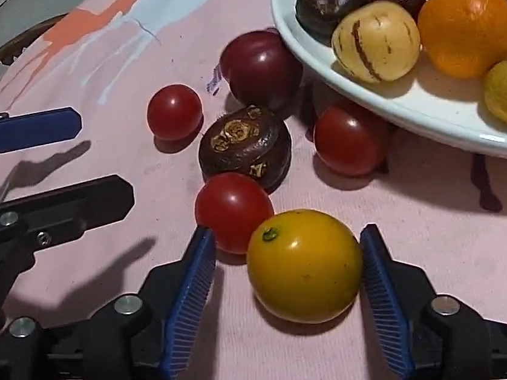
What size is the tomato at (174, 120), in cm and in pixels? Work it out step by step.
True size ≈ 2.9 cm
Edges: (174, 84), (174, 141)
Apparent size = 141 − 84 = 57 px
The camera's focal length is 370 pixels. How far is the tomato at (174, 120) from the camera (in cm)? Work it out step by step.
Distance = focal length × true size / apparent size = 370 × 2.9 / 57 = 18.8 cm
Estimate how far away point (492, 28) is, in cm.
13.2
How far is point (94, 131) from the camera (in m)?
0.22
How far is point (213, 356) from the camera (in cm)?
11.6
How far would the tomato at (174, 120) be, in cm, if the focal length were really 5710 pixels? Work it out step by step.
Distance = focal length × true size / apparent size = 5710 × 2.9 / 57 = 290.5 cm
